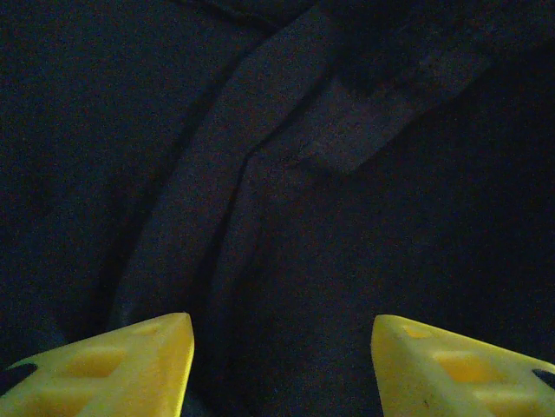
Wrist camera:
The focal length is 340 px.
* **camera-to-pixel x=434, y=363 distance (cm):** 6.5
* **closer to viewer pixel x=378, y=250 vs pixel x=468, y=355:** pixel x=468, y=355
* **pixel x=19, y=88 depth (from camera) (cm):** 17.8
